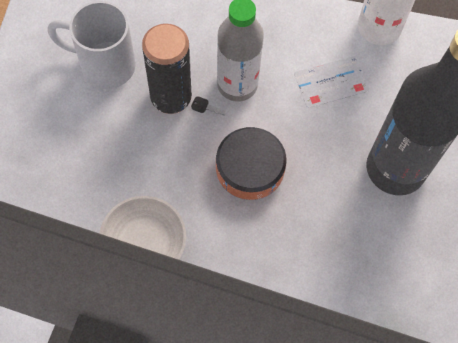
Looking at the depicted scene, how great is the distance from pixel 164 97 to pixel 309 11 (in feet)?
0.822

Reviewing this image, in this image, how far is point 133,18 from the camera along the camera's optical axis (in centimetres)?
104.1

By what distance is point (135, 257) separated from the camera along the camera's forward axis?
391 millimetres

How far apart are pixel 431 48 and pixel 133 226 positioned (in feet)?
1.503

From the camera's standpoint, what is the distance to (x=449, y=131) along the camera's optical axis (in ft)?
2.568

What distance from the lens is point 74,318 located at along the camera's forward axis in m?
0.658

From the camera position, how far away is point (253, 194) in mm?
928

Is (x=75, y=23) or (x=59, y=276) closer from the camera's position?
(x=59, y=276)

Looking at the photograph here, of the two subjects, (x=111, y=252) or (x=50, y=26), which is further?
(x=50, y=26)

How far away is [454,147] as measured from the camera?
981mm

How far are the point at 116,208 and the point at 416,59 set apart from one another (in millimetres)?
439

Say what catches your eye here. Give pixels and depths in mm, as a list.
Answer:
- bottle (239, 51): 886 mm
- can (250, 163): 929 mm

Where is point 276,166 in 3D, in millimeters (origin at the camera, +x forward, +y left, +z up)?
(928, -57, 6)

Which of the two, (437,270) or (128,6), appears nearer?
(437,270)

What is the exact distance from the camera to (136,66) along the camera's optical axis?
1.014 meters

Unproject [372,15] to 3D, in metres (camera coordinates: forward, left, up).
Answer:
(0.985, -0.182, 0.198)

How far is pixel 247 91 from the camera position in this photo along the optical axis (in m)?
0.977

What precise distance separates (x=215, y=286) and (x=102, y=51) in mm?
581
